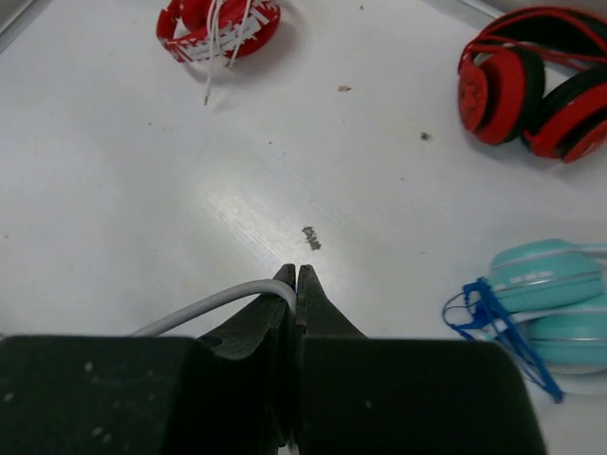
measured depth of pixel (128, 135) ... 47.2 centimeters
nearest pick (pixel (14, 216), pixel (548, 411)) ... pixel (548, 411)
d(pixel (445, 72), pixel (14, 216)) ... 56.0 centimeters
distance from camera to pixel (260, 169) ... 43.2 centimeters
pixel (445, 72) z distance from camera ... 42.5 centimeters
